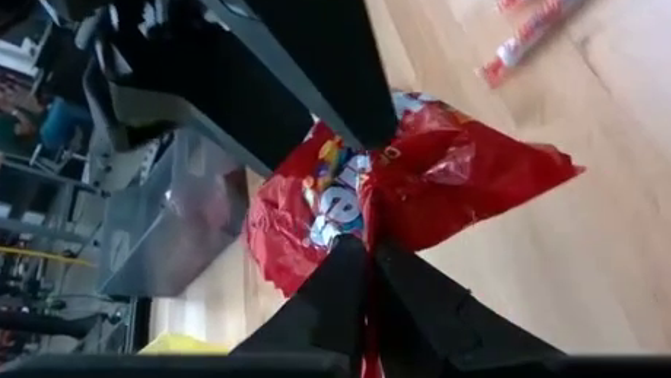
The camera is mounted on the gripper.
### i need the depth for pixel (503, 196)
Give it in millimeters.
110

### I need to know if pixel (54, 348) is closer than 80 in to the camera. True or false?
False.

